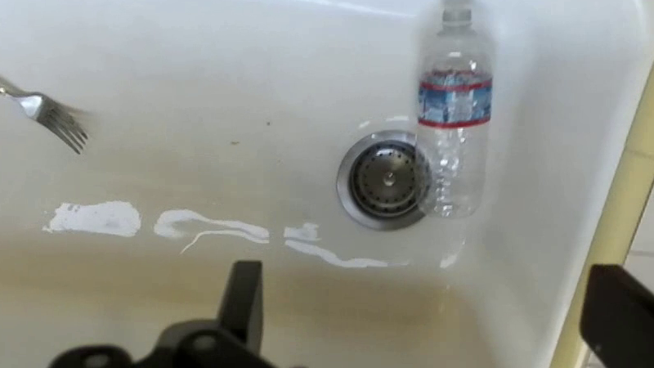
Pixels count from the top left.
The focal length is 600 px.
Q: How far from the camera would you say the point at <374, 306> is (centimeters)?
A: 68.1 cm
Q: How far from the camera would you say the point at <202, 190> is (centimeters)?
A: 62.4 cm
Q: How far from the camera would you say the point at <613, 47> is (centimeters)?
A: 46.7 cm
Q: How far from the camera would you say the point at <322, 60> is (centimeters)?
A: 58.0 cm
